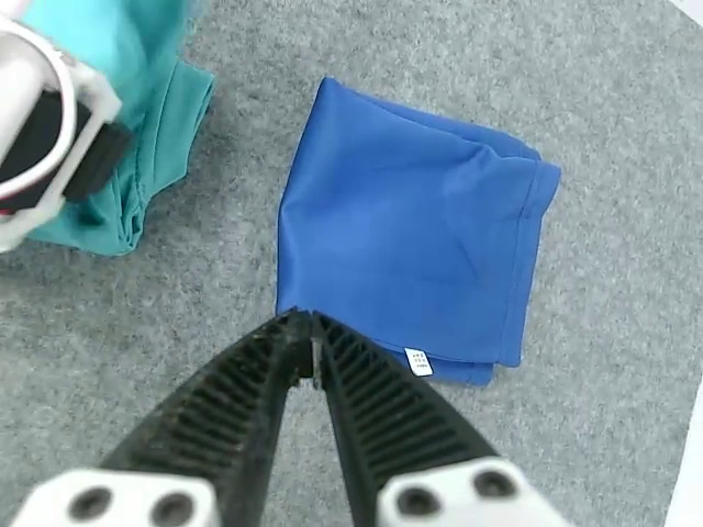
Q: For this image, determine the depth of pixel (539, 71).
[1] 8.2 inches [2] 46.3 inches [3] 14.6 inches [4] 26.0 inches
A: 3
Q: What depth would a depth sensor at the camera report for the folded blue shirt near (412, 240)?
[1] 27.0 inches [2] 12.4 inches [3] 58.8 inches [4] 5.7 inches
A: 2
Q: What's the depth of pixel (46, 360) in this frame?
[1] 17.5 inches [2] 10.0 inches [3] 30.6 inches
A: 2
